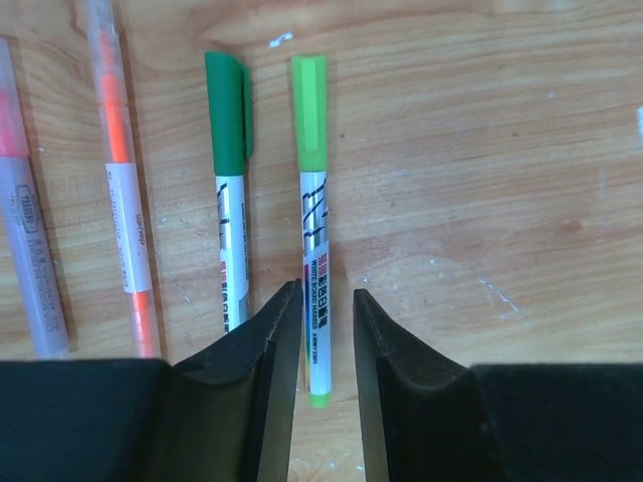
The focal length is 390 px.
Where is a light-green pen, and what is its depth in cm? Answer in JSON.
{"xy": [313, 201], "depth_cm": 14.9}
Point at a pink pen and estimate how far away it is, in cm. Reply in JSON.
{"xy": [25, 242], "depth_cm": 14.1}
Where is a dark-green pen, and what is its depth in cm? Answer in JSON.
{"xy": [229, 192], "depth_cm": 14.4}
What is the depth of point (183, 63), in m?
0.142
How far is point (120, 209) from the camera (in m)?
0.142
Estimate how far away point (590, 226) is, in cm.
17.0
